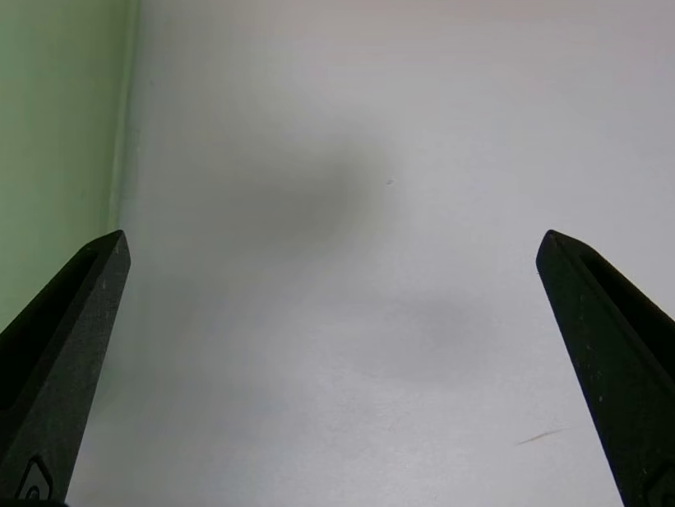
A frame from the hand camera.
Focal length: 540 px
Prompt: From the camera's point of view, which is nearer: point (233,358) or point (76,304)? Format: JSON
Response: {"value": "point (76,304)"}

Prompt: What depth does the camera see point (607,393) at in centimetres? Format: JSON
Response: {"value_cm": 10.3}

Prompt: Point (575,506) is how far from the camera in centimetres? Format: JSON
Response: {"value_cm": 25.3}

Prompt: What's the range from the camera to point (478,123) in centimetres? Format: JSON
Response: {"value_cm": 26.1}

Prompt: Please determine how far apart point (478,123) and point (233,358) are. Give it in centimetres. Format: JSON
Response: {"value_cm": 15.8}

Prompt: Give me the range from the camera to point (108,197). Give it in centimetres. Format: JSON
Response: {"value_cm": 23.4}

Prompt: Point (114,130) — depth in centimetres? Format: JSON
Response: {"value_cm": 23.6}

